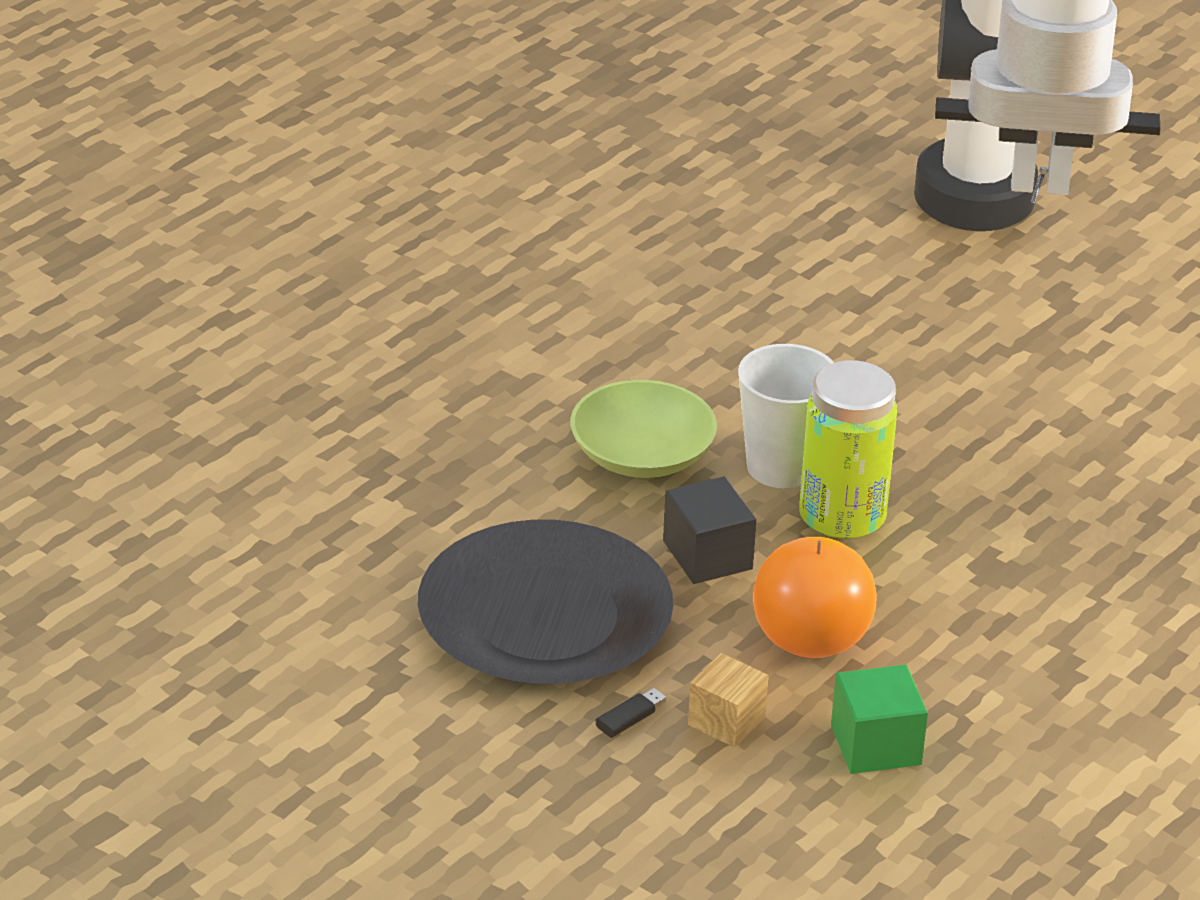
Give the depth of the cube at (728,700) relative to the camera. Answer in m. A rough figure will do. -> 2.1 m
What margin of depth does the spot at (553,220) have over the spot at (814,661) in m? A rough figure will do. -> 0.4 m
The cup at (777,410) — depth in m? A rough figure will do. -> 2.3 m
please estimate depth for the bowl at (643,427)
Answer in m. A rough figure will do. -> 2.4 m
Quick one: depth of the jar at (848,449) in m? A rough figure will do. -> 2.3 m
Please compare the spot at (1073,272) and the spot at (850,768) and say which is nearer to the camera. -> the spot at (850,768)
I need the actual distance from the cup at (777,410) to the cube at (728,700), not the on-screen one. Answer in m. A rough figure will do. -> 0.3 m
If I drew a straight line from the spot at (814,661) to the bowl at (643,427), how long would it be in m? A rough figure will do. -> 0.3 m
